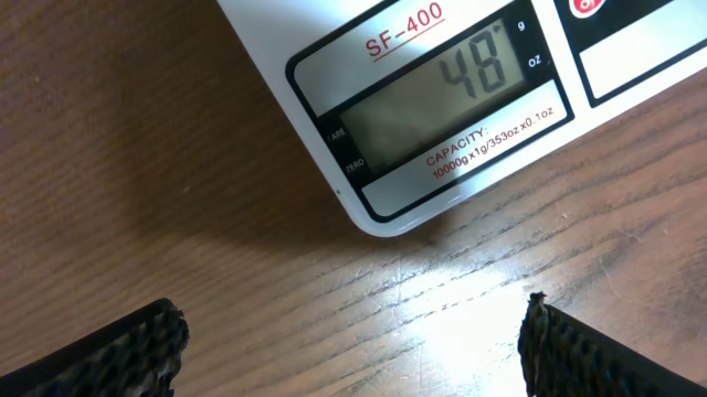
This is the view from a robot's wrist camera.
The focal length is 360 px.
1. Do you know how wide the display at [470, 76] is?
A gripper closing on the display at [470, 76] needs an opening of about 2.0 cm.
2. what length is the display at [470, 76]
The estimated length of the display at [470, 76] is 5.2 cm.
